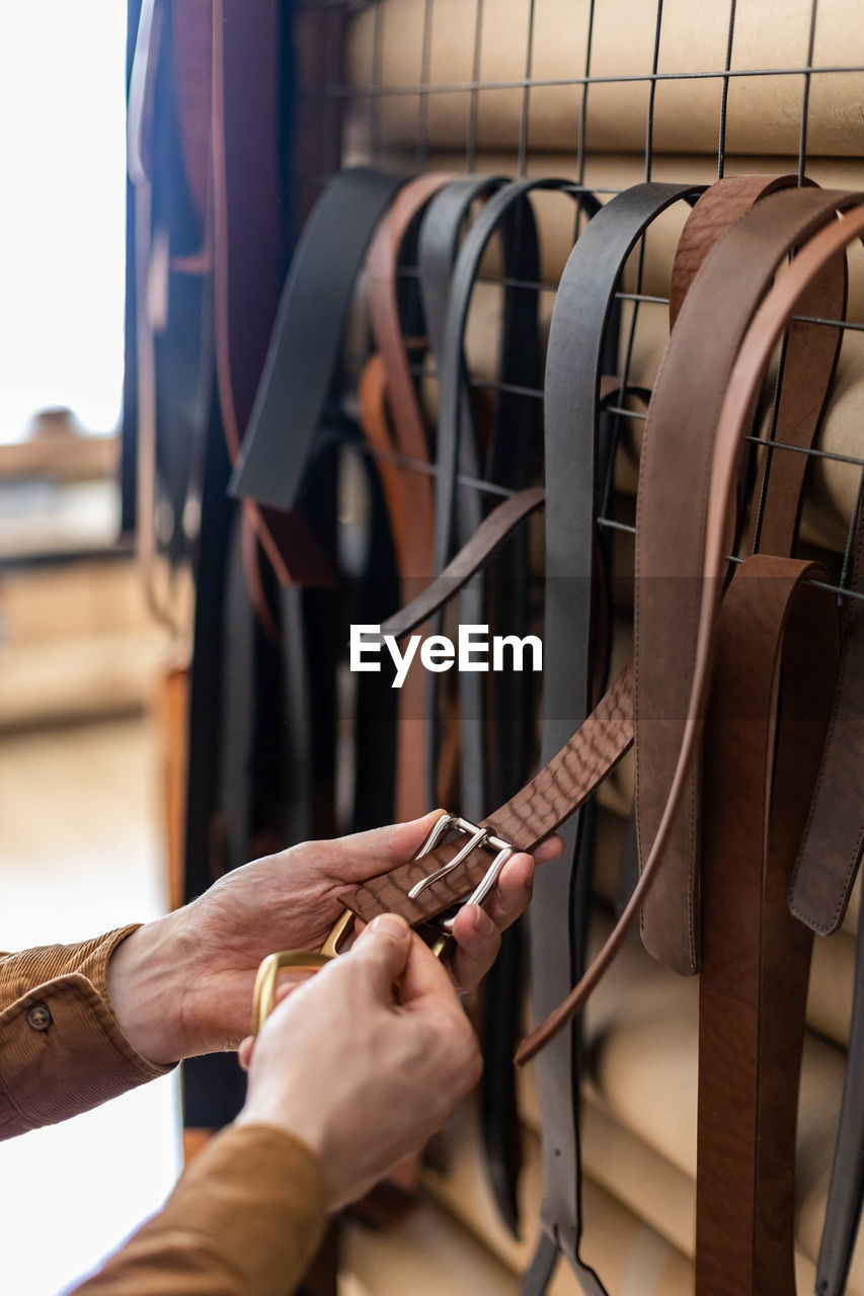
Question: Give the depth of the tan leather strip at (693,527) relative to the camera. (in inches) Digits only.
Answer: 25.9

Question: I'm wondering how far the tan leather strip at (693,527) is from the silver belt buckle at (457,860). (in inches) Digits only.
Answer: 6.6

